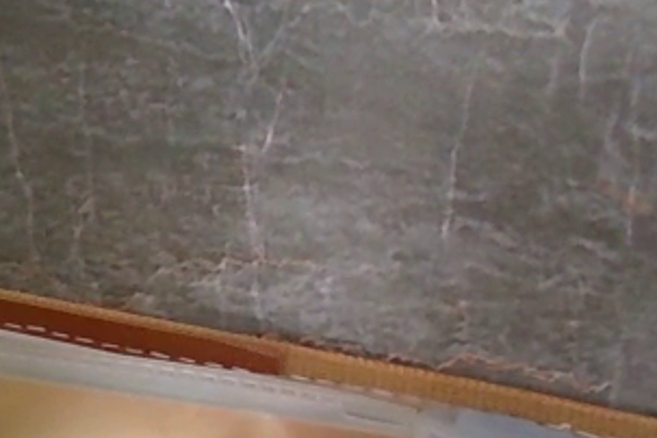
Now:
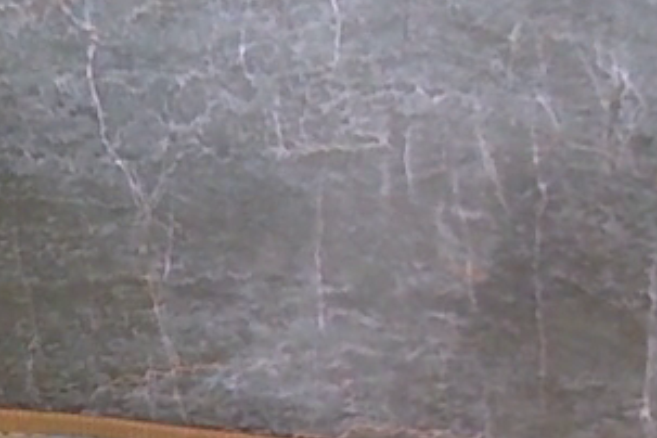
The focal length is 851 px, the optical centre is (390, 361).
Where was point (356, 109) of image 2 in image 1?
out of view
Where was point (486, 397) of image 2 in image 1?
[622, 344]
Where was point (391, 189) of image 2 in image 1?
[557, 90]
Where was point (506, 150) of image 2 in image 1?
out of view
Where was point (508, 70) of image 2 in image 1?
out of view
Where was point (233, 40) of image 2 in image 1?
out of view
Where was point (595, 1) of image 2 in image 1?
out of view
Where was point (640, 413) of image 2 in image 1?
out of view
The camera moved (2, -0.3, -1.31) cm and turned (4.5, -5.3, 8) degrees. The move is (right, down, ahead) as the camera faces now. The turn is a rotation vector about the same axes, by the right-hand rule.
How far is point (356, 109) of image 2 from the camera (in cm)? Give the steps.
In image 1: out of view, so can't triangulate
Depth by eye ≈ 9.3 cm
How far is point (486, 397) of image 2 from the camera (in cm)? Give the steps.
In image 1: (622, 344)
Lens distortion: small
With the camera's turn undone = (622, 344) rotated by (-4.5, 5.3, -8) degrees = (709, 372)
Disparity in x = 709 - 486 = 223 px
Pixels from centre = 709 - 390 = 319 px
Depth = (focal length * move right - pixels from centre * move ahead) / disparity = (851 * 2 - 319 * (-1.31)) / 223 = (1702 - (-417.89)) / 223 = 2119.89 / 223 = 9.5 cm
